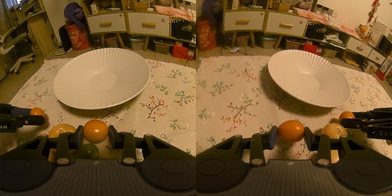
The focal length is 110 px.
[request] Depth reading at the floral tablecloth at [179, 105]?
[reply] I'd say 17.5 cm.
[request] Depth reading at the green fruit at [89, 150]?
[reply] I'd say 14.5 cm.
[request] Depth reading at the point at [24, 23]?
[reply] I'd say 117.8 cm.
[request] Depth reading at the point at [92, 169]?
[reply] I'd say 4.7 cm.
